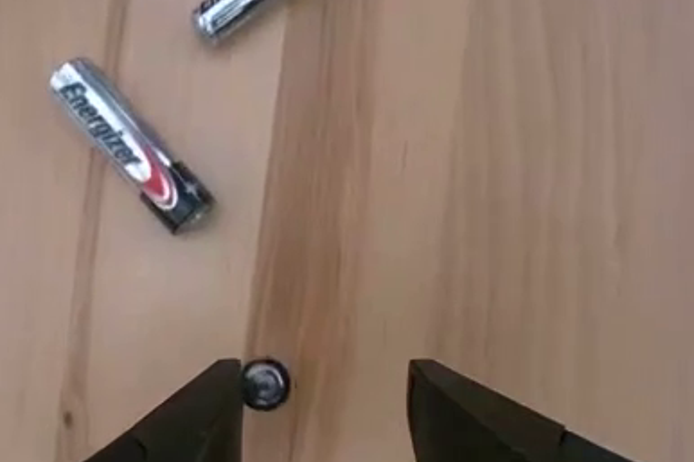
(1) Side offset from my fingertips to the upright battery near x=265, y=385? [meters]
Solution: 0.012 m left
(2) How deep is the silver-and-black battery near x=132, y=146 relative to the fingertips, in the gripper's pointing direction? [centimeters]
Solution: 4.9 cm
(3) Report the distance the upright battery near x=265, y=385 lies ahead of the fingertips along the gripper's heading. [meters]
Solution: 0.033 m
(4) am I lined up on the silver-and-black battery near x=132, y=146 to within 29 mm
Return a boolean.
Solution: false
